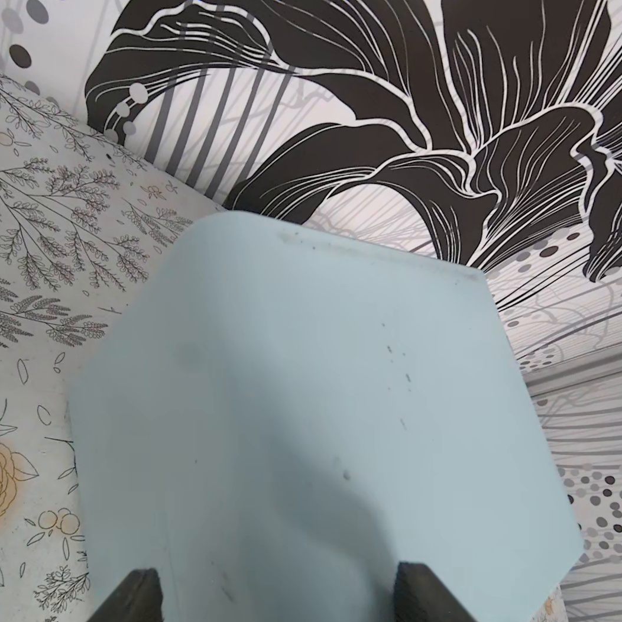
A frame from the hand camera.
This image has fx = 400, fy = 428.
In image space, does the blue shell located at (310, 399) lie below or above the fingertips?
above
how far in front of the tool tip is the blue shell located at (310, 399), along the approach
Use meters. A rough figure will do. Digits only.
0.02
